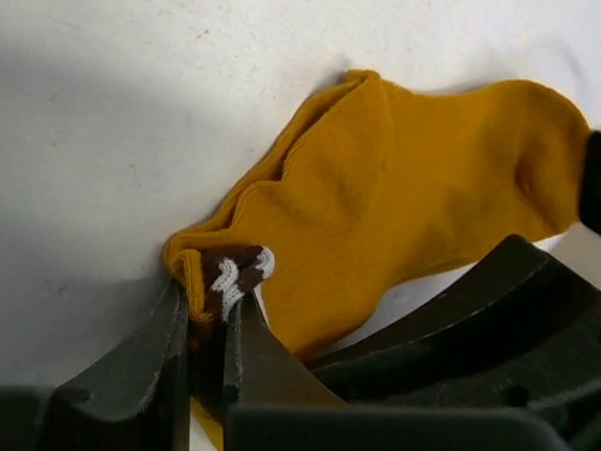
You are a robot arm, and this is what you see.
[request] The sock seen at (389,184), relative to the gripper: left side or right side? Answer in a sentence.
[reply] To reach the sock seen at (389,184), the hand has to go right.
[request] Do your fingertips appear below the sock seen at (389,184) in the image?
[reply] Yes.
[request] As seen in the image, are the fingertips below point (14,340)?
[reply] No.
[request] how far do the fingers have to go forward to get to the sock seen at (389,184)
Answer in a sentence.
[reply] In the gripper's forward direction, the gap from the tips to the sock seen at (389,184) measures 6.2cm.
